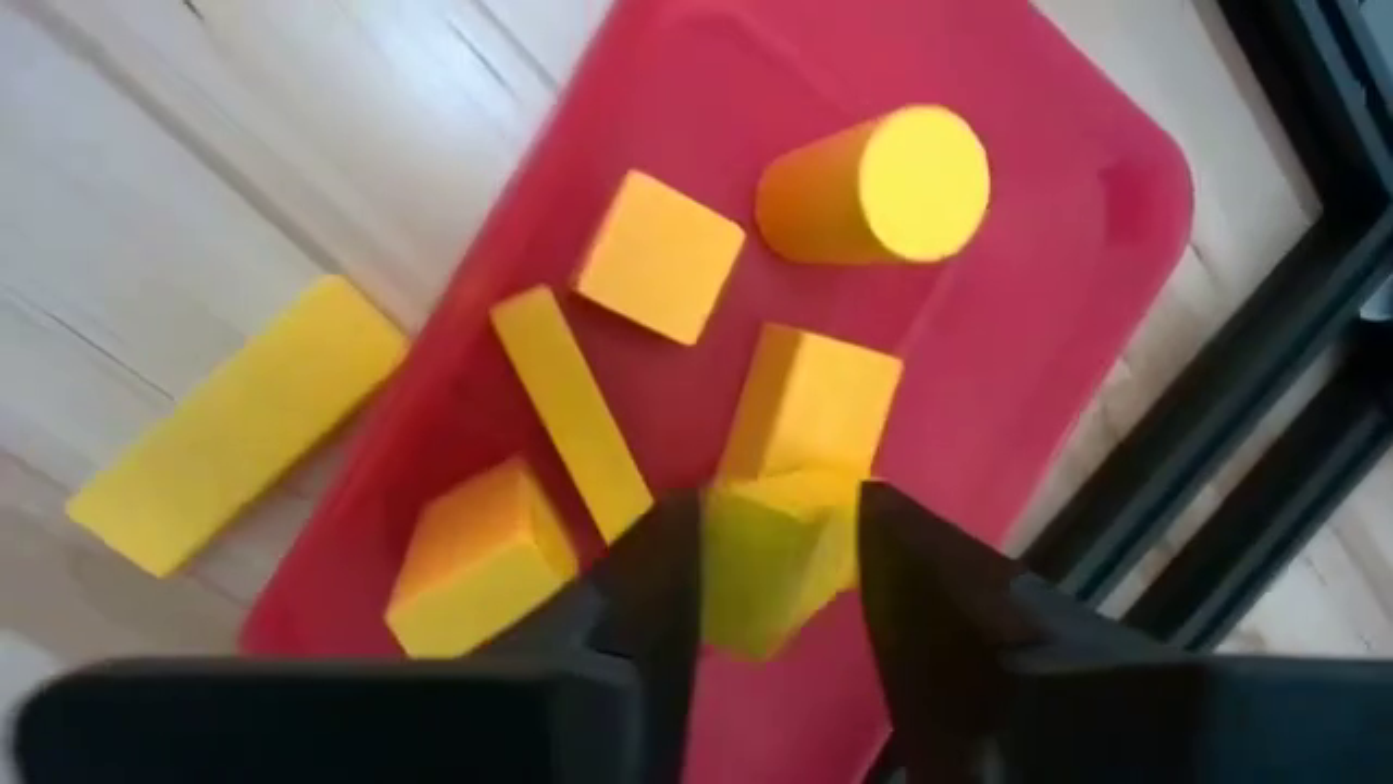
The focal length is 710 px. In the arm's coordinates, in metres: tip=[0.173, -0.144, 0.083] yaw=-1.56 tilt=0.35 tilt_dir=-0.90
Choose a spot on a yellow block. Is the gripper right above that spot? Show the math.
Yellow block: pixel (765, 562)
Spot straight below the gripper: (776, 515)
Gap right in the picture ≈ -0.004 m
Gap up in the picture ≈ -0.005 m
Picture right, in the arm's axes = (cos(yaw), sin(yaw)) = (cos(-1.56), sin(-1.56)) = (0.011, -1.000)
Picture up, in the arm's axes = (-sin(yaw), cos(yaw)) = (1.000, 0.011)
Move = gap right · picture right + gap up · picture up = -0.004 · (0.011, -1.000) + (-0.005) · (1.000, 0.011) = (-0.005, 0.004) m
Target = tip + move = (0.173, -0.144) + (-0.005, 0.004) = (0.168, -0.140) m
Length of the move = √((-0.005)² + 0.004²) = 0.006 m
Lined up (within 0.02 m)? 0.006 < 0.02, so yes
